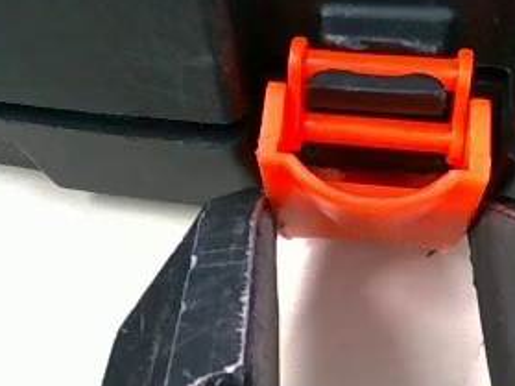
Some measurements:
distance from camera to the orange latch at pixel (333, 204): 3.6 in
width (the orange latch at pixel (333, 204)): 1.1 in
